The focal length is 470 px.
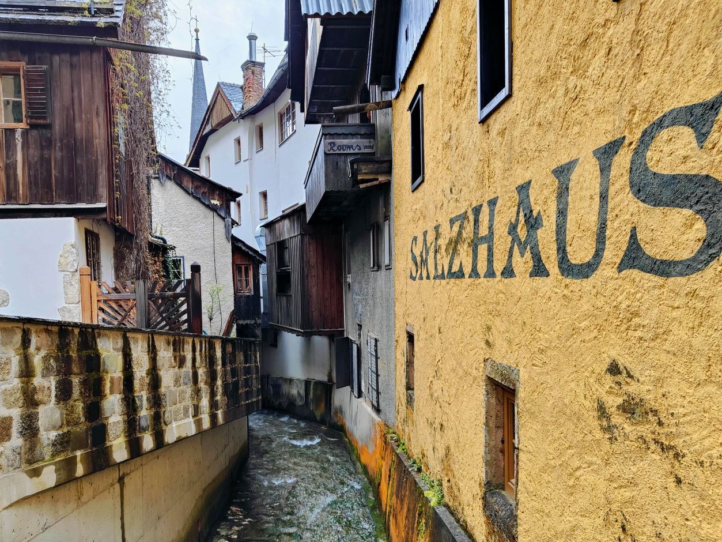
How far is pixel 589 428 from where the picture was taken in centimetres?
230

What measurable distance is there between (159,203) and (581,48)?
14484mm

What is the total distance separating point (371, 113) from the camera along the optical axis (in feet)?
29.9

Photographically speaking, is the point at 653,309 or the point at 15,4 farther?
the point at 15,4

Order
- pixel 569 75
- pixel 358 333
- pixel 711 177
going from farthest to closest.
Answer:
pixel 358 333 → pixel 569 75 → pixel 711 177

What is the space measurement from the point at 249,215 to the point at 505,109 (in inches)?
833

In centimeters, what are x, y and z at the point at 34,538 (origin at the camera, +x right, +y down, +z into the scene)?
(-253, 207, 353)

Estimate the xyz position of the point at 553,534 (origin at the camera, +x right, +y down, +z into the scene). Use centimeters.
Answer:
(107, 147, 268)

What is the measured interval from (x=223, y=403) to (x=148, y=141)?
5.70 m

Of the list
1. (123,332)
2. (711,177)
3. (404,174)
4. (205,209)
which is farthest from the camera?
(205,209)

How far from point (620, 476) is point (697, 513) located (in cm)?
41

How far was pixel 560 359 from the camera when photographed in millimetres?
2583

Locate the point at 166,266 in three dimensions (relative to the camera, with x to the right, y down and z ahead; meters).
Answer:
(-5.73, -0.15, 13.56)

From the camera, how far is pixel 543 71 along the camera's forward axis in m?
2.73

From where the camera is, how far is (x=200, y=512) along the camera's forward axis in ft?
24.2

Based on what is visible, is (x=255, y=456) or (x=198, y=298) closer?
(x=198, y=298)

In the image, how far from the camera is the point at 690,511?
1.69 metres

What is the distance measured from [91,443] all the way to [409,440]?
3983 mm

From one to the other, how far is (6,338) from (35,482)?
113cm

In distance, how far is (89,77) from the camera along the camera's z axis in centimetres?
722

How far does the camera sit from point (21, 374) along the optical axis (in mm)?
3428

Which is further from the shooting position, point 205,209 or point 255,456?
point 205,209

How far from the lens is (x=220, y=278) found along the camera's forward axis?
1545 cm
